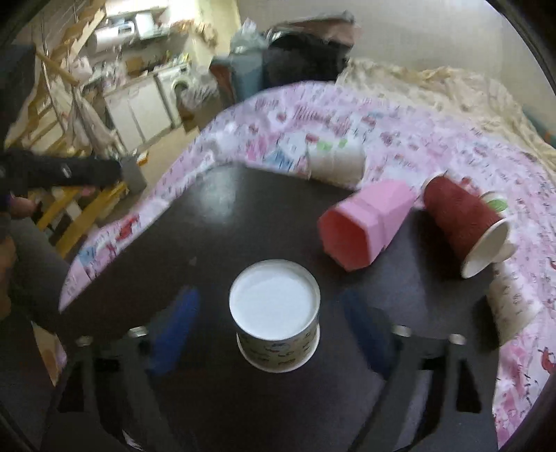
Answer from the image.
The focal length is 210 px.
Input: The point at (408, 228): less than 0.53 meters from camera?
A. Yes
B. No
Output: A
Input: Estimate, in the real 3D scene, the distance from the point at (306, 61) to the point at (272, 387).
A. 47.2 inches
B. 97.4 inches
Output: A
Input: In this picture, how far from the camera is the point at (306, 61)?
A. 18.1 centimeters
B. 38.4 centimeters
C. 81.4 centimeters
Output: C
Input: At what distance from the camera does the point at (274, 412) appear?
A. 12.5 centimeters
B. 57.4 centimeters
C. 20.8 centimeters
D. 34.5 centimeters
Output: A
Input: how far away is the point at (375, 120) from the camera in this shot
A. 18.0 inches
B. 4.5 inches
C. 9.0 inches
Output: A
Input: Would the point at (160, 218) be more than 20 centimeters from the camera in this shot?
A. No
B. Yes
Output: B
